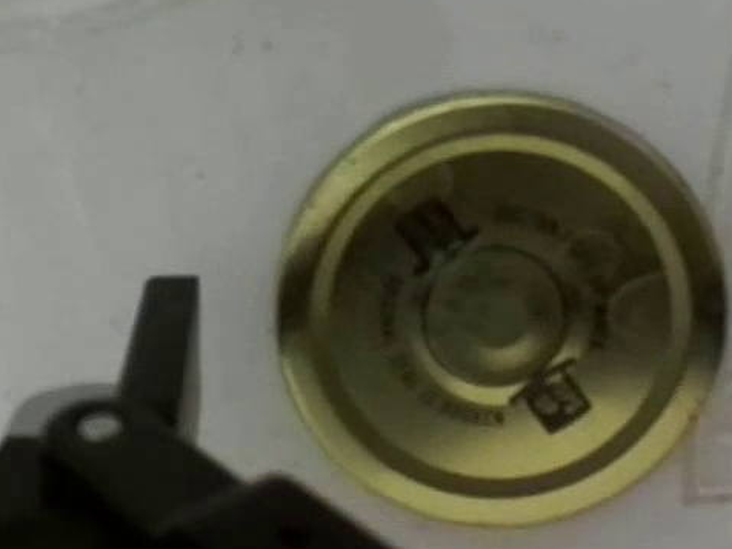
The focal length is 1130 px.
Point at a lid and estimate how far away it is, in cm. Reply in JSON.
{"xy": [497, 437], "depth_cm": 17.2}
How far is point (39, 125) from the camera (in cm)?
17.3
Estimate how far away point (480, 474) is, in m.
0.172
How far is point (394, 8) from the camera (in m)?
0.167
